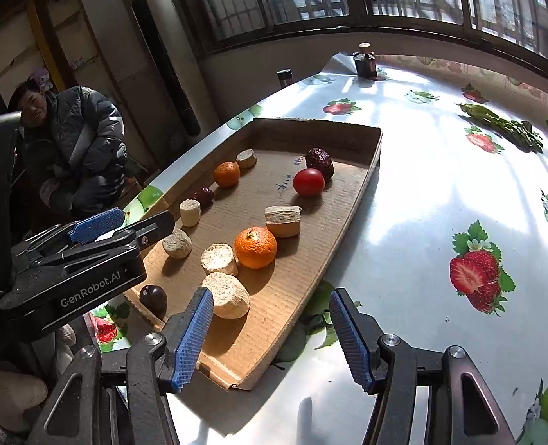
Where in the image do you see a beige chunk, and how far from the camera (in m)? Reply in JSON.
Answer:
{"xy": [227, 295], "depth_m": 0.161}

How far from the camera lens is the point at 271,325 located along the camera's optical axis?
0.553 ft

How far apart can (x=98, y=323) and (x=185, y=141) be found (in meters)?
2.04

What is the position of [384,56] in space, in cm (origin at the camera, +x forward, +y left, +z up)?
(51.7, -31.9, 47.9)

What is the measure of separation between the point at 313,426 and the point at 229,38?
2.19 m

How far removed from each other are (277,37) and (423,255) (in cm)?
158.5

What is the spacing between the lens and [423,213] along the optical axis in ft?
0.67

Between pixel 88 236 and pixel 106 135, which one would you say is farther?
pixel 106 135

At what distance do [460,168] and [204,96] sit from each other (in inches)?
76.59

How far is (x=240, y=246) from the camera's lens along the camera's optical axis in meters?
0.19

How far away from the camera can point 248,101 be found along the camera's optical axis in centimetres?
172.8

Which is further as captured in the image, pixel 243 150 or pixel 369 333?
pixel 243 150

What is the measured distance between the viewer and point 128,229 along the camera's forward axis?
0.13 metres

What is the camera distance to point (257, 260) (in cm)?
18.9

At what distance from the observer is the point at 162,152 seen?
6.149 ft

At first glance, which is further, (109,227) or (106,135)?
(106,135)

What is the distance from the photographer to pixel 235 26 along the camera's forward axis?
144.3 cm

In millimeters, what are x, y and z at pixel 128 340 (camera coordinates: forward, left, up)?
(181, 142, -114)
